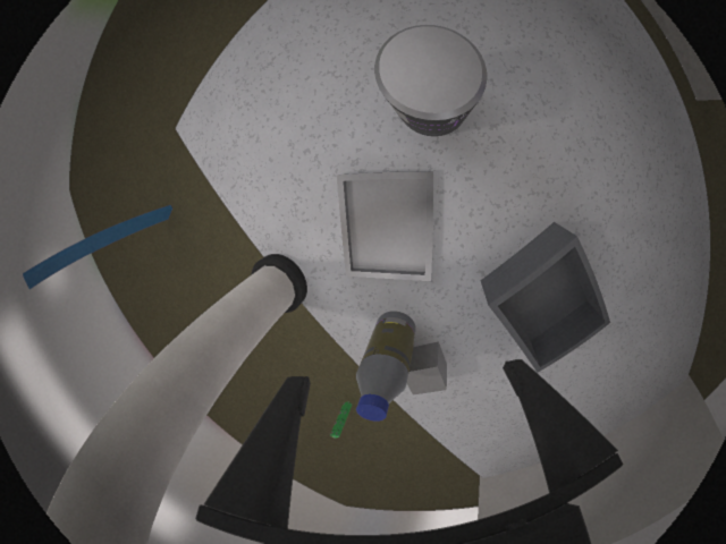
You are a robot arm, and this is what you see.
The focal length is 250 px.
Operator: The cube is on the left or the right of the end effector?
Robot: right
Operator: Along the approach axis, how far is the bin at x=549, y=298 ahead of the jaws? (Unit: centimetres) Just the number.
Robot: 15.0
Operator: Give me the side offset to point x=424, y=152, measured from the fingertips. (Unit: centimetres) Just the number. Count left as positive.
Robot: -4.5
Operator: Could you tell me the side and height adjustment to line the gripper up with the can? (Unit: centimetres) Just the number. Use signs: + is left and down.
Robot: (-2.3, -13.2)
